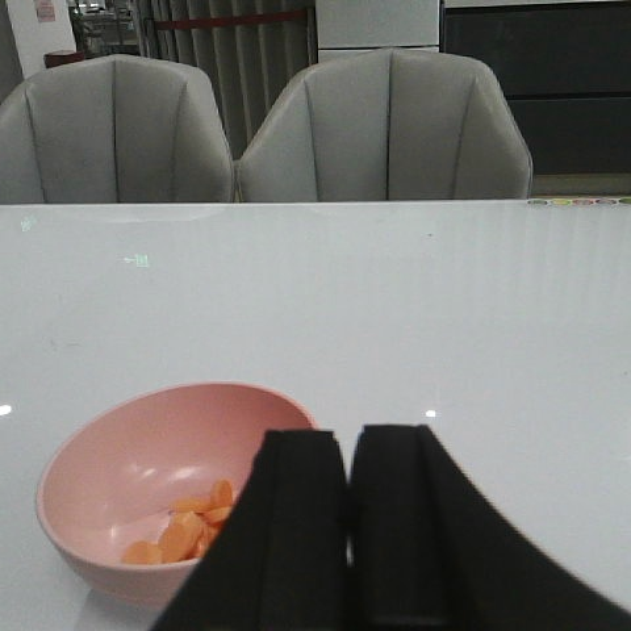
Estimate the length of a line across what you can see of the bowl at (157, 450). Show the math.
Real size ~ 13.4 cm
Opposite edges: (75, 571), (231, 383)
Apparent size = sqrt((231 - 75)**2 + (571 - 383)**2) = 244 px
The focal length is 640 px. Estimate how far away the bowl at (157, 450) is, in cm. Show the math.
Depth = focal length * real size / apparent size = 640 * 13.4 / 244 = 35.1 cm
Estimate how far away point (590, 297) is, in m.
0.583
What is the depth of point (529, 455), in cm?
39.9
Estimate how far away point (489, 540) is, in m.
0.080
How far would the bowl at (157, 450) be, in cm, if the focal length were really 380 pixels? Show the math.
Depth = focal length * real size / apparent size = 380 * 13.4 / 244 = 20.9 cm
